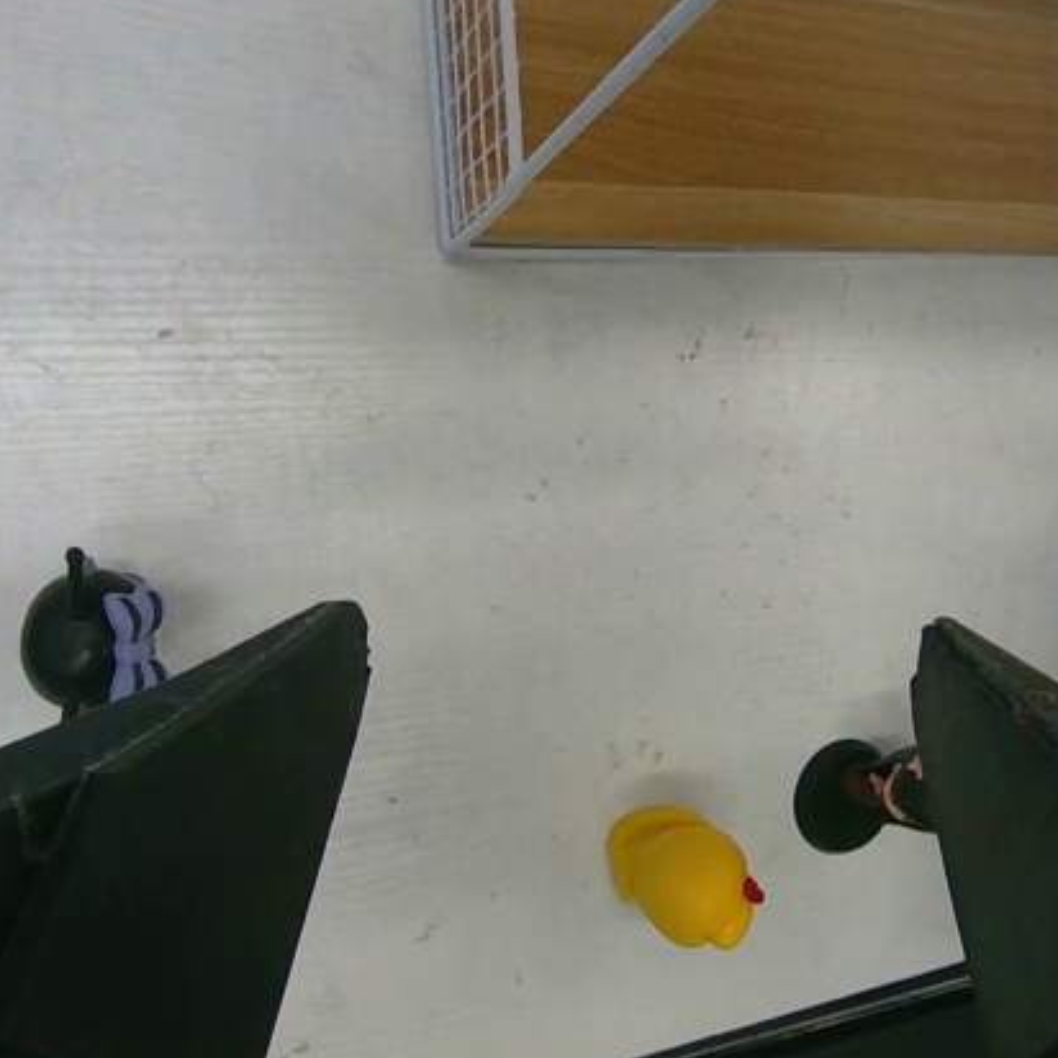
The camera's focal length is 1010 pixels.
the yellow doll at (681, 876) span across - 4 cm
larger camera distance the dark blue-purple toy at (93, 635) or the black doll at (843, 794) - the black doll
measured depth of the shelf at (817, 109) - 38 cm
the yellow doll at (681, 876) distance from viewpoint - 33 cm
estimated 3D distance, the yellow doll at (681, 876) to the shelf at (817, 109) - 28 cm
